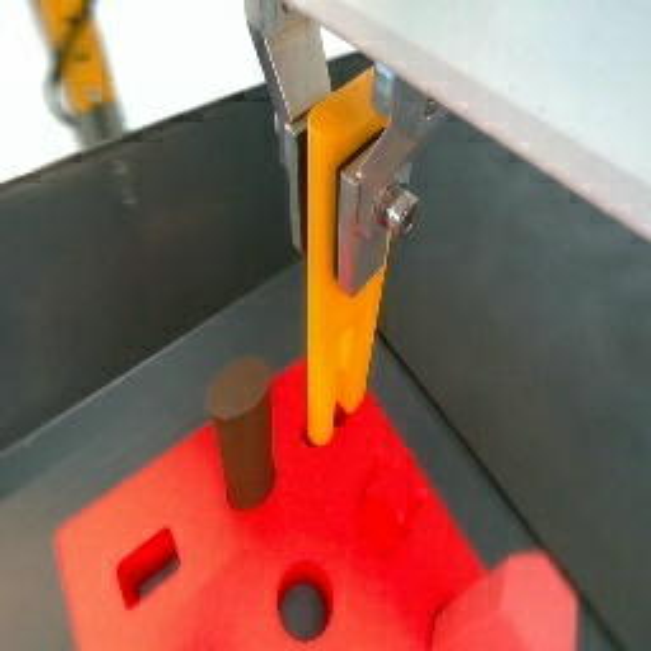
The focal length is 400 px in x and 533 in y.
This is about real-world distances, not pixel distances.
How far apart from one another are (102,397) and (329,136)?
1.066 feet

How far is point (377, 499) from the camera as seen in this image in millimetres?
231

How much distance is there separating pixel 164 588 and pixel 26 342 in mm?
184

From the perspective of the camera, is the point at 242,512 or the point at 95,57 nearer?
the point at 242,512

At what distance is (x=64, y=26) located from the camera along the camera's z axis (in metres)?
0.286

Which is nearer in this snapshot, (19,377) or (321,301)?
(321,301)

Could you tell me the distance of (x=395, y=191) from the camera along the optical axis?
0.389ft

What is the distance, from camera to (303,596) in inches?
11.12

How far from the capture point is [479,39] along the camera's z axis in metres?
0.069

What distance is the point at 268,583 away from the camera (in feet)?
0.819

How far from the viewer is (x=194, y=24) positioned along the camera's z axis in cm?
35.6

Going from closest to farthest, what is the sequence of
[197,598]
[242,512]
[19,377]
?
[197,598] < [242,512] < [19,377]

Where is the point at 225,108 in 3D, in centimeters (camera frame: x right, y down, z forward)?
(-7.9, -13.8, 33.4)

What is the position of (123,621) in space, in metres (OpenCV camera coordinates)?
(-0.116, 0.133, 0.234)

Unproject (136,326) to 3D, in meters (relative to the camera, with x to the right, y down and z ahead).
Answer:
(-0.165, 0.001, 0.359)

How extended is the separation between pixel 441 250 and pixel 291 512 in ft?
0.746

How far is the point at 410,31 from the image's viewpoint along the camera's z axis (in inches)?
3.01

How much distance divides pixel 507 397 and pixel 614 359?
0.079 meters

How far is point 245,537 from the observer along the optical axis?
262mm

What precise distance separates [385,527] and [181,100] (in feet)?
1.071

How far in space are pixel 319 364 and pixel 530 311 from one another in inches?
9.19

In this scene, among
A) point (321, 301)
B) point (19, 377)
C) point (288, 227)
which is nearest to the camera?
point (321, 301)

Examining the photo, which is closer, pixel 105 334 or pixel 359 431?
pixel 359 431
